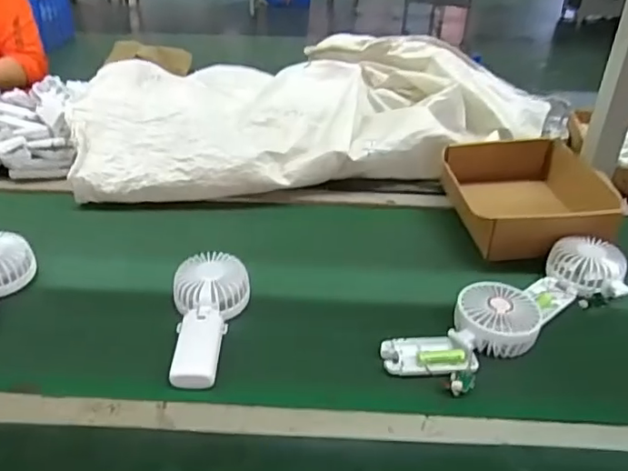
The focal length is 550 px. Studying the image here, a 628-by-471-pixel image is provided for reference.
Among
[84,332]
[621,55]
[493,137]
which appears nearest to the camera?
[84,332]

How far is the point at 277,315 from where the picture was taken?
2.427 feet

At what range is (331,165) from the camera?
841 mm

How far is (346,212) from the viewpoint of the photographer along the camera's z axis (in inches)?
32.52

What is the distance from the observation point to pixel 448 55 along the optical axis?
3.262 ft

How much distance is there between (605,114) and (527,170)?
15.5cm

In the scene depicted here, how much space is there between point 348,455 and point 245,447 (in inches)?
3.55

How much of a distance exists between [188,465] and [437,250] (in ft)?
1.52

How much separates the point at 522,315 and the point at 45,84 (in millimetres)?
895

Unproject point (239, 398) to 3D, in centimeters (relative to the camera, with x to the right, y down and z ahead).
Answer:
(-9.8, 21.5, 72.2)

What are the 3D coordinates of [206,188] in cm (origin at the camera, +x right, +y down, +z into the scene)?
(-16.2, -7.1, 82.5)

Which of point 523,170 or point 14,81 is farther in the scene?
point 14,81

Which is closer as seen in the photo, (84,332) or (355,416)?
(355,416)

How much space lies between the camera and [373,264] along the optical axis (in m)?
0.81

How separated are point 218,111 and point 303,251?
282 millimetres

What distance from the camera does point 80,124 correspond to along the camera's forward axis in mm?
847

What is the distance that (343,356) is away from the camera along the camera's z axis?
729 millimetres

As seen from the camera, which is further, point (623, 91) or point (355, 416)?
point (623, 91)

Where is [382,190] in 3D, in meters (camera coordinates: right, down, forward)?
(0.106, -0.070, 0.869)

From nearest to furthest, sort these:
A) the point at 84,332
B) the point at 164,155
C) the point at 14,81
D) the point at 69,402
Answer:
the point at 69,402
the point at 84,332
the point at 164,155
the point at 14,81

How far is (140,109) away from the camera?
908mm

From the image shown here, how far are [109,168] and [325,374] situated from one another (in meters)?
0.45

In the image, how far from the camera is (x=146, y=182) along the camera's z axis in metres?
0.82
